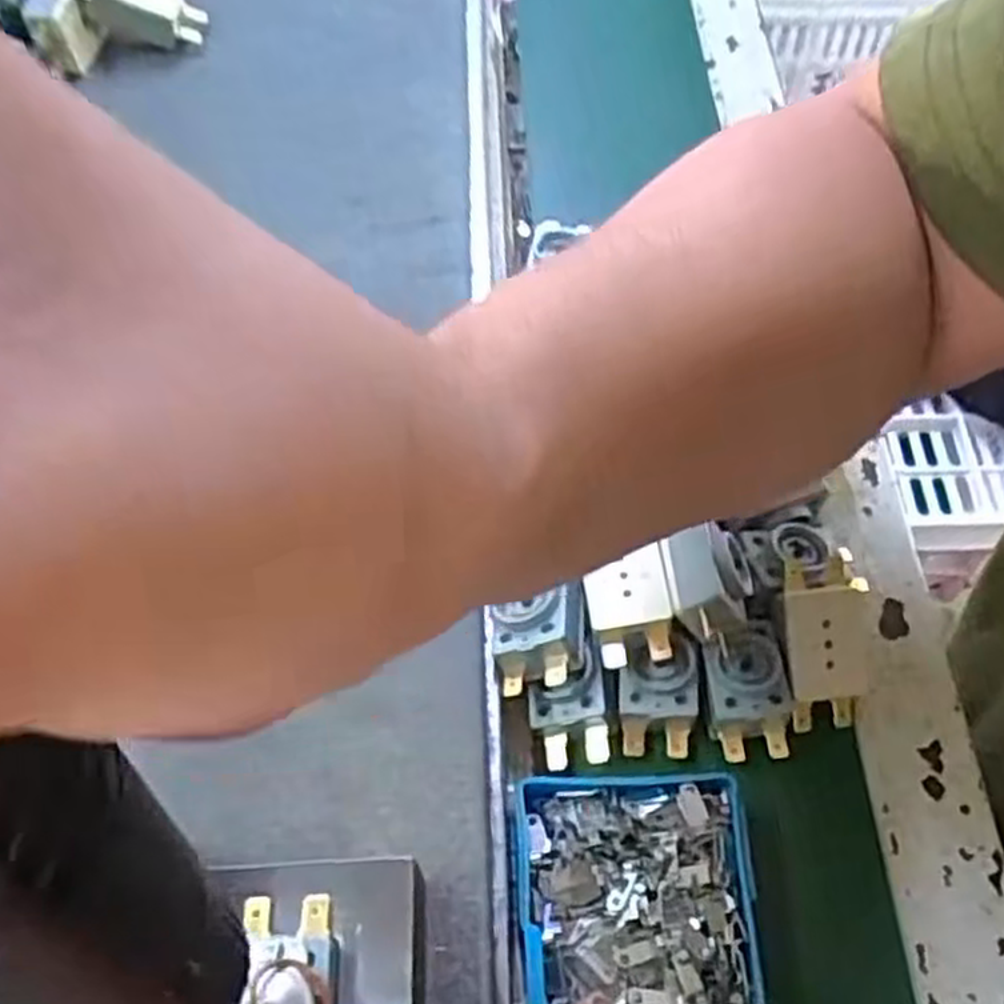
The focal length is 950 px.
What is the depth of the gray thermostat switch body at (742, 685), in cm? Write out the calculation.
Endpoints: (756, 621), (774, 759)
Real size ≈ 4.7 cm
Apparent size = √((774 - 756)² + (759 - 621)²) = 139 px
Distance from the camera = focal length · real size / apparent size = 950 · 4.7 / 139 = 32.1 cm
